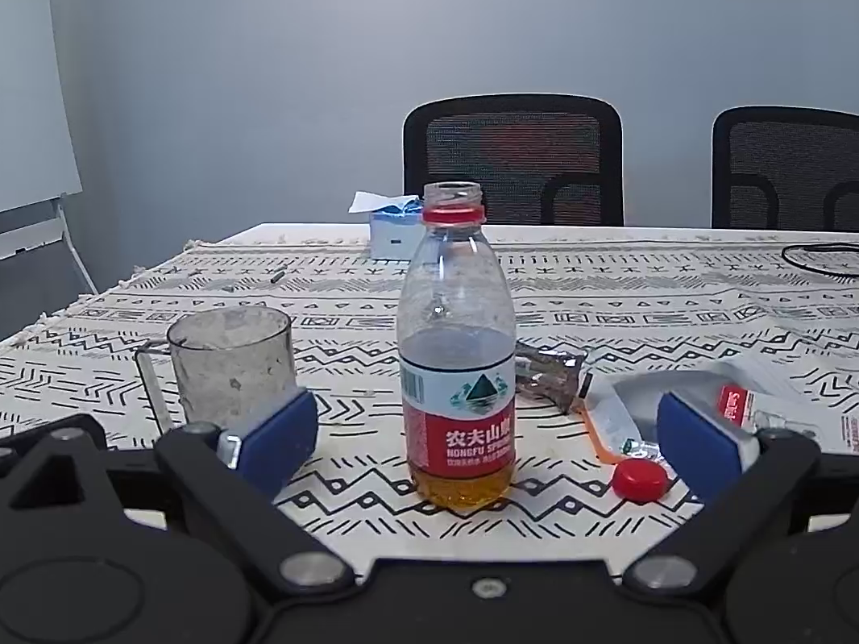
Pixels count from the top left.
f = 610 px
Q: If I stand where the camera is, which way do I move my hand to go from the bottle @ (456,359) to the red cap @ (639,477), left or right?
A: Right
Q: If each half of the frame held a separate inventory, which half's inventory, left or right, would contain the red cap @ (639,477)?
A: Right
